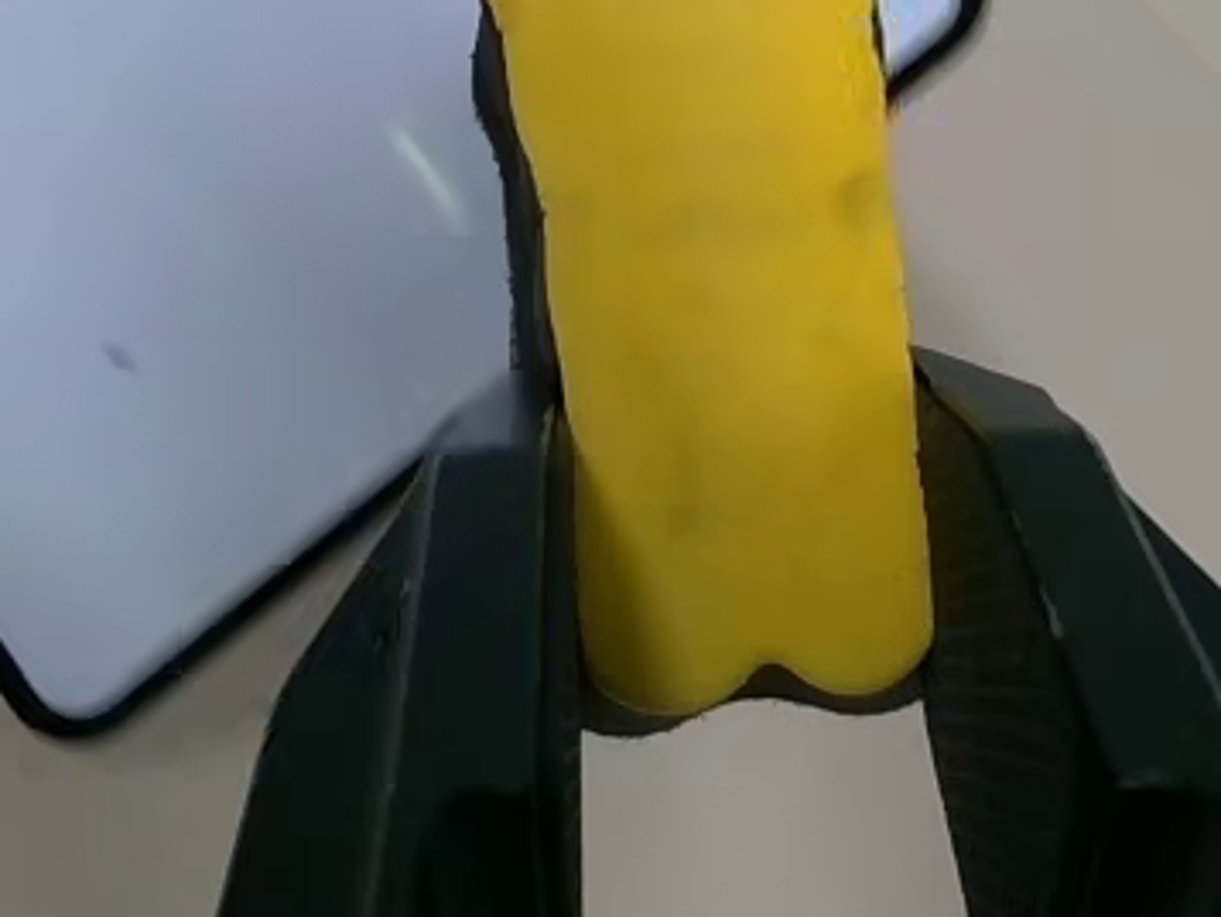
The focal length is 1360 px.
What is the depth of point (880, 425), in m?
0.09
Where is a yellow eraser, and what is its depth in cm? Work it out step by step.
Pixel: (682, 15)
Edges: (548, 295), (902, 266)
Size in pixels = √((902 − 548)² + (295 − 266)²) = 355 px
True size ≈ 2.4 cm
Distance = focal length × true size ÷ size in pixels = 1360 × 2.4 ÷ 355 = 9.2 cm
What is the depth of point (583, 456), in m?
0.09
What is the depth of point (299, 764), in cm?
6.4
